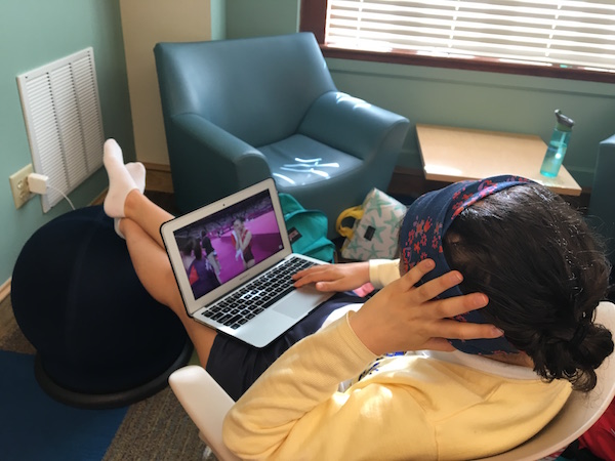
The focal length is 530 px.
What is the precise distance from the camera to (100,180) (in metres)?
2.53

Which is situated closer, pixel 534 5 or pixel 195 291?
pixel 195 291

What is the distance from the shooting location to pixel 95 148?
7.92 ft

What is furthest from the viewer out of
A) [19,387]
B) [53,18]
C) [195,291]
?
[53,18]

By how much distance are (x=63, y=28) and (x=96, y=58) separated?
293 mm

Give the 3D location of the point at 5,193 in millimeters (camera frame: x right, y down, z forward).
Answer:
(-1049, -130, 1836)

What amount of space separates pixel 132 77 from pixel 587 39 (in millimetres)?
2363

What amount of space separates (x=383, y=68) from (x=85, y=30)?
149 cm

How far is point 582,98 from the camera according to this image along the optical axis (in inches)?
111

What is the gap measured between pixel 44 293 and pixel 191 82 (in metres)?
1.17

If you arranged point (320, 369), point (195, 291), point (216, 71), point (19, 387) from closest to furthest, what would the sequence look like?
1. point (320, 369)
2. point (195, 291)
3. point (19, 387)
4. point (216, 71)

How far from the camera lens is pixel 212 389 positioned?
2.75 feet

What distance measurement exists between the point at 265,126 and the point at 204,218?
1325 millimetres

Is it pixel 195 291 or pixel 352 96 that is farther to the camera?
pixel 352 96

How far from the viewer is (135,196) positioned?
1557mm

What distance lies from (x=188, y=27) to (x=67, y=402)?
1.79 m

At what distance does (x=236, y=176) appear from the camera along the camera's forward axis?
1.87 meters

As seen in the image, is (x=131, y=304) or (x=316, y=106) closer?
(x=131, y=304)

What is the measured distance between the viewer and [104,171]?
2.55 meters

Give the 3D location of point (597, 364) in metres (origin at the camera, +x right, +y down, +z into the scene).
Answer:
(0.38, 0.17, 0.69)

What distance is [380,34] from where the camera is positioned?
9.48ft

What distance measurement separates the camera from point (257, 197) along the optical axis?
144 centimetres

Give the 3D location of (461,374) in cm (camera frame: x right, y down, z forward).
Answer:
(22, 21, 76)
